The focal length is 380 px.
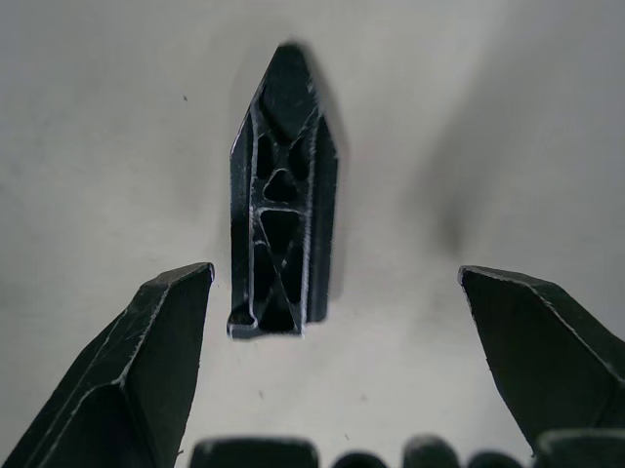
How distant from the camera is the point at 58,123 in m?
0.107

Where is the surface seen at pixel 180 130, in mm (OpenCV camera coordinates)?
(-38, -28, 104)

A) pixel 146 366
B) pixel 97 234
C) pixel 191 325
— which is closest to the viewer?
pixel 146 366

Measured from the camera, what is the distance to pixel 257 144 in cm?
9.2

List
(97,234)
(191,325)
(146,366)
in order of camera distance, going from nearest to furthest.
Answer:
(146,366), (191,325), (97,234)

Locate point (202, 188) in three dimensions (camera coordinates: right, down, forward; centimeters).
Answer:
(-3.3, -1.3, 10.8)

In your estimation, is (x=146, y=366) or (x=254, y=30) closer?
(x=146, y=366)

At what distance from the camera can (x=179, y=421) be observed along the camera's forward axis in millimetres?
75

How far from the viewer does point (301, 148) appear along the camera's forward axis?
0.309 ft

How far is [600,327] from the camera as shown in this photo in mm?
66

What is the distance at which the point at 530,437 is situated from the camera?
76 millimetres

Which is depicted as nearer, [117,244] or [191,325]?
[191,325]

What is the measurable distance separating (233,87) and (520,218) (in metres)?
0.083

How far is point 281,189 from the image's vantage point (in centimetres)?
9.5

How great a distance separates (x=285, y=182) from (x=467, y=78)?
51mm

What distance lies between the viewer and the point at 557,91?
0.091 meters

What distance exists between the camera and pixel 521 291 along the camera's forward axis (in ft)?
0.253

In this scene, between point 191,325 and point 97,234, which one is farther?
point 97,234

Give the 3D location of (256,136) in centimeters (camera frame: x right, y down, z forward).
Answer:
(-1.5, -2.3, 9.2)

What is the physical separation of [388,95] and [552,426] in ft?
0.260

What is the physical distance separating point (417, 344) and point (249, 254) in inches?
2.28

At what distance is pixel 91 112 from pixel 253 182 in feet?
0.173
